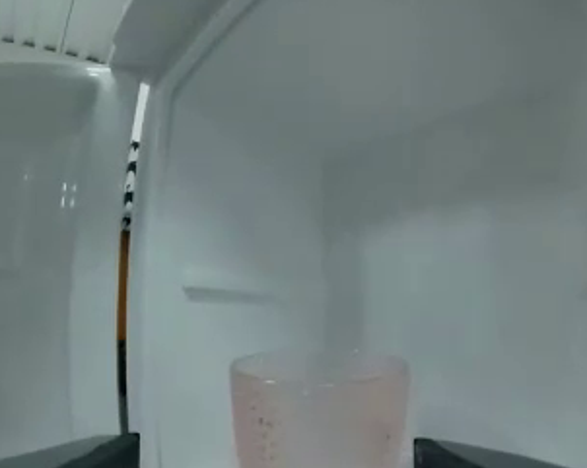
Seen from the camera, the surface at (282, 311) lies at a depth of 24 cm.
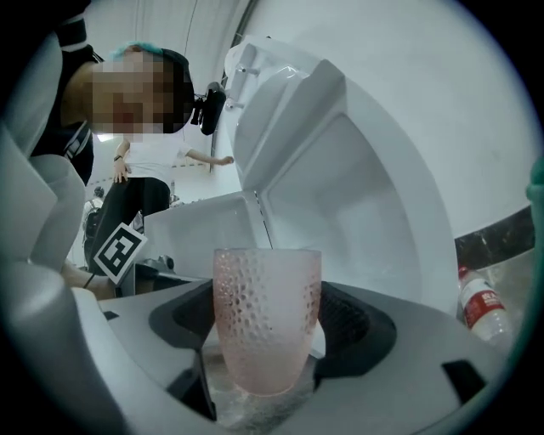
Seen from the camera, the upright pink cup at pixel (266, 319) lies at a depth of 6 cm.
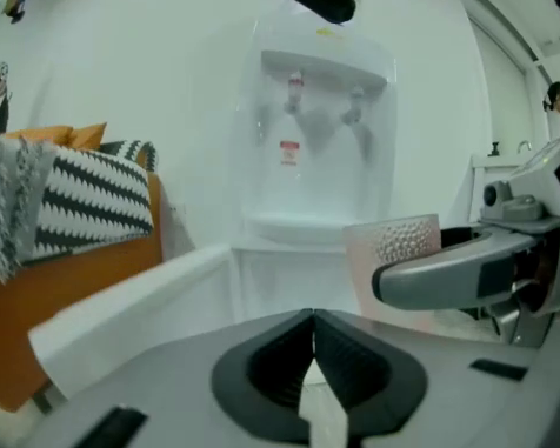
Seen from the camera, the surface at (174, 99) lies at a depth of 49 cm.
